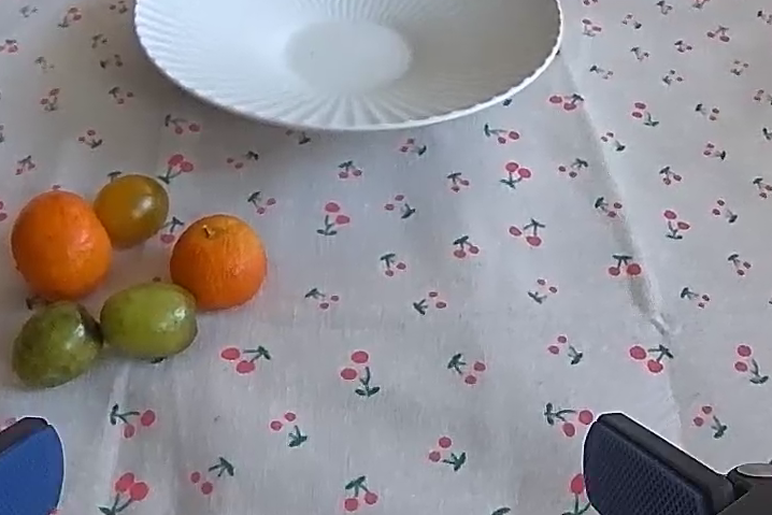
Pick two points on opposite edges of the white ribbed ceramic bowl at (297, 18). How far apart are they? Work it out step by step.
Actual size ≈ 21.3 cm
Edges: (134, 19), (560, 19)
Apparent size = 560 - 134 = 426 px
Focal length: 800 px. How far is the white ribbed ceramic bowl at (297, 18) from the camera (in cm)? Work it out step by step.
Distance from the camera = focal length · actual size / apparent size = 800 · 21.3 / 426 = 40.0 cm
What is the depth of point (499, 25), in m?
0.40
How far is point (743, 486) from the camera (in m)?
0.08
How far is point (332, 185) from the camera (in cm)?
35.8
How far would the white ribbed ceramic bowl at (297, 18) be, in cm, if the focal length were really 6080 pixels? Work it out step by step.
Distance from the camera = focal length · actual size / apparent size = 6080 · 21.3 / 426 = 304.0 cm
